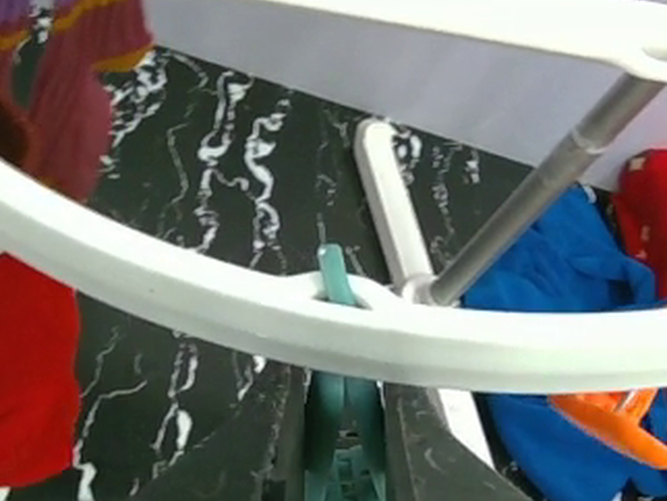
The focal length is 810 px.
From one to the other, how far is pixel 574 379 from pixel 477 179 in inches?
27.50

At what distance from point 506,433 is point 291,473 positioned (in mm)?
582

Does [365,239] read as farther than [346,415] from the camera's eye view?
Yes

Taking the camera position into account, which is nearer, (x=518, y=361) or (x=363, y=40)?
(x=518, y=361)

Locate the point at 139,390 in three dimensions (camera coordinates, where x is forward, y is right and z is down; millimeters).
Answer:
(567, -135, 98)

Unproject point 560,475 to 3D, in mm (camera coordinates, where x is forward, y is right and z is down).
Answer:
(645, 185, 184)

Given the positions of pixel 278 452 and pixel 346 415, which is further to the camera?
pixel 346 415

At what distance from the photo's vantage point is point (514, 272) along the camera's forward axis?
0.716 metres

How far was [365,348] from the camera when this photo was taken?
11.4cm

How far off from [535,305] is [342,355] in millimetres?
603

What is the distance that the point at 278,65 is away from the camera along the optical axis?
73.9 cm

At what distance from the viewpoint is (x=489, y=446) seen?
648 millimetres

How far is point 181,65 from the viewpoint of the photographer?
2.373 feet

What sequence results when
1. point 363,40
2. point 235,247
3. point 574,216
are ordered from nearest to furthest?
point 235,247
point 363,40
point 574,216

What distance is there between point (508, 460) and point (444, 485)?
597 millimetres

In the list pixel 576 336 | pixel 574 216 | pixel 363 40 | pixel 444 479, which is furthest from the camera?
pixel 574 216

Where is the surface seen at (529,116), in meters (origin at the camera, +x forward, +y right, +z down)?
(0.775, 0.189, -0.128)

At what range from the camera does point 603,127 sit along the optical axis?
0.460 metres

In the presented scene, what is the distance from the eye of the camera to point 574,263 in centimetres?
76.8

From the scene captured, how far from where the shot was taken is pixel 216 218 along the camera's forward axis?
2.163 feet

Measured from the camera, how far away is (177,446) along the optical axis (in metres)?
0.558

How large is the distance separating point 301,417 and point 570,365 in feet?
0.131

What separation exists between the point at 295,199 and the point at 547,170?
255mm
